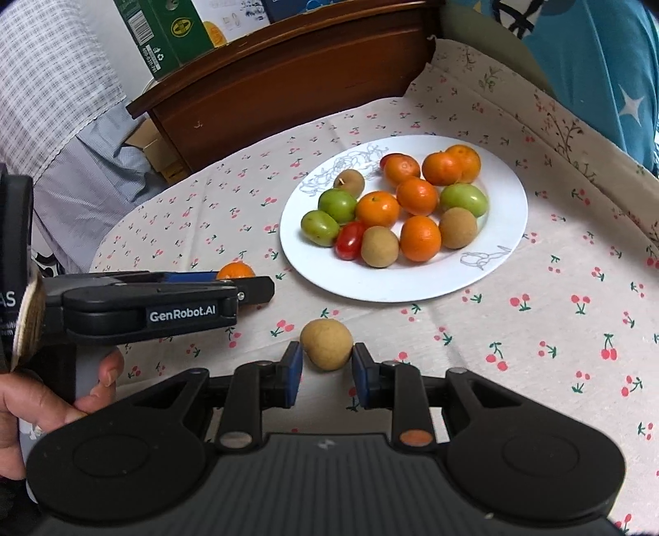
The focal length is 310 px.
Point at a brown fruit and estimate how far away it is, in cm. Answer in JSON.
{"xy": [326, 344], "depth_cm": 14.4}
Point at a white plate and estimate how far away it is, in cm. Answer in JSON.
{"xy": [507, 231], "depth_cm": 18.0}
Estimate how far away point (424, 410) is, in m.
0.068
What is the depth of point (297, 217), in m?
0.259
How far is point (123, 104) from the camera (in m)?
0.554
